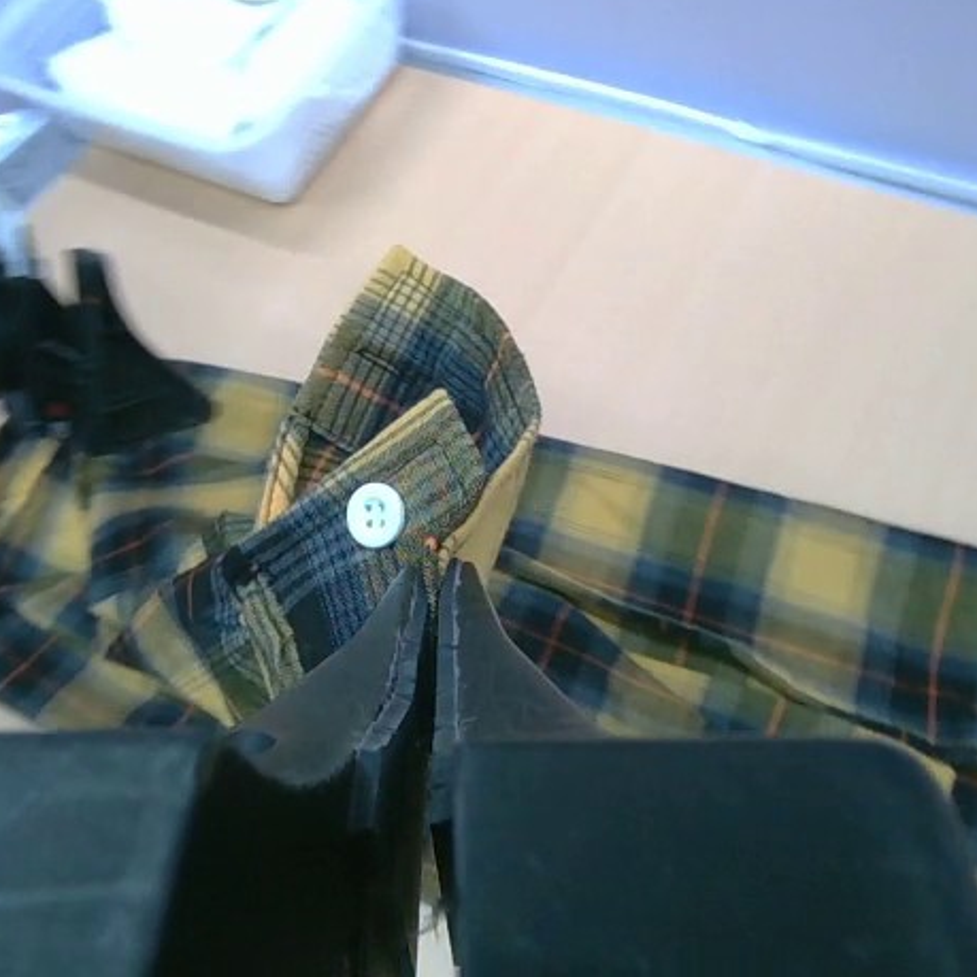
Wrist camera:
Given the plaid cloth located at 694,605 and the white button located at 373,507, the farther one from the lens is the plaid cloth.
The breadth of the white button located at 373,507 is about 11 millimeters.
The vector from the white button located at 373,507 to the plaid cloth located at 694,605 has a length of 366 millimeters.
